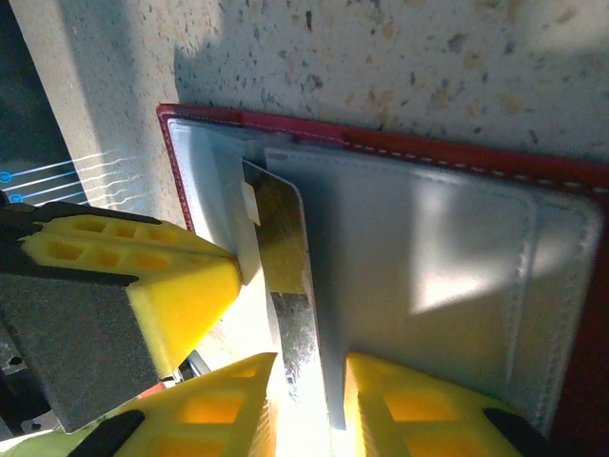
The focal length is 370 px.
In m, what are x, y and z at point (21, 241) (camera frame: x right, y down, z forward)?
(-0.083, 0.003, 0.108)

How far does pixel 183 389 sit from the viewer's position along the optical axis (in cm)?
7.0

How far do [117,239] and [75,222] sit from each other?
0.019 meters

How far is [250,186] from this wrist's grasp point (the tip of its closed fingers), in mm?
50

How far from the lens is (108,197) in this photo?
1.267 feet

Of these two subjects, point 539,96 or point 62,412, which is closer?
point 539,96

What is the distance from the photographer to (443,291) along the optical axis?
0.069m

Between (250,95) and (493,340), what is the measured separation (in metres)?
0.082

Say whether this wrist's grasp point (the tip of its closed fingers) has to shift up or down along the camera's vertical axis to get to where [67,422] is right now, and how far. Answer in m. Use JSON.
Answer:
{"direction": "down", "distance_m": 0.022}

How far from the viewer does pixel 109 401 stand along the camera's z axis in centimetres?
11.1

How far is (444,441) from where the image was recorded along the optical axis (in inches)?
2.26

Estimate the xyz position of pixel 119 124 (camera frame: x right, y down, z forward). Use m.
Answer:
(-0.117, -0.068, 0.232)

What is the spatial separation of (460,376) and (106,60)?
0.227m

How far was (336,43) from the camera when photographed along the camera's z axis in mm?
71

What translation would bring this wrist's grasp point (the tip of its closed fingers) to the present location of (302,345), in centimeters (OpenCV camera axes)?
(-0.2, -0.2, 1.5)

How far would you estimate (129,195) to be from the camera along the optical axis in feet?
0.947

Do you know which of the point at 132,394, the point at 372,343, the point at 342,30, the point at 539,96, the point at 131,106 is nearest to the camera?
the point at 539,96

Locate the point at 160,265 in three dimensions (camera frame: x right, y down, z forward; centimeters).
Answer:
(-4.6, 1.0, 11.7)

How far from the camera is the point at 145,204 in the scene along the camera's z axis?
257 millimetres

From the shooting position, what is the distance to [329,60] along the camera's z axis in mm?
74

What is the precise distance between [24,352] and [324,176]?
0.093 m

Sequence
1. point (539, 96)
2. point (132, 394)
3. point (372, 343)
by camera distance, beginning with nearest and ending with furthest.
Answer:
point (539, 96)
point (372, 343)
point (132, 394)

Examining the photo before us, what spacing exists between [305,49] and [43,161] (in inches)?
25.30

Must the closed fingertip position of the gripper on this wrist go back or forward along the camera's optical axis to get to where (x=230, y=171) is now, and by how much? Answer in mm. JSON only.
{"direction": "forward", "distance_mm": 19}

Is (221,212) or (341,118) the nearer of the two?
(341,118)

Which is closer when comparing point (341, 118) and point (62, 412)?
point (341, 118)

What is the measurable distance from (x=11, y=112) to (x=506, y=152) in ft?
2.209
